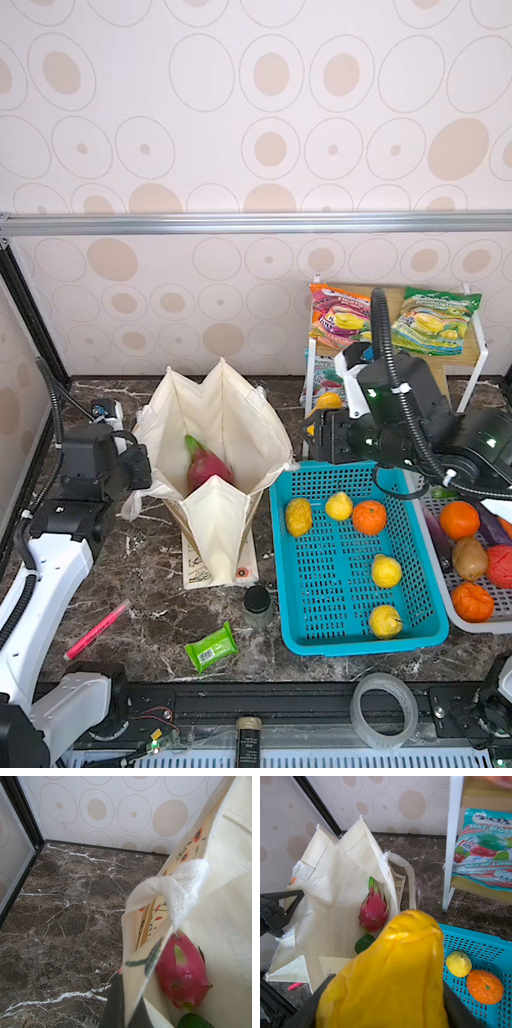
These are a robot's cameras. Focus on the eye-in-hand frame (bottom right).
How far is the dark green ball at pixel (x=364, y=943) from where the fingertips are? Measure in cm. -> 32.0
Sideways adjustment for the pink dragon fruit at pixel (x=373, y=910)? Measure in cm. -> left 2.9
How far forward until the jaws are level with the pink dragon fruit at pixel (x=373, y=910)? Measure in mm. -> 298
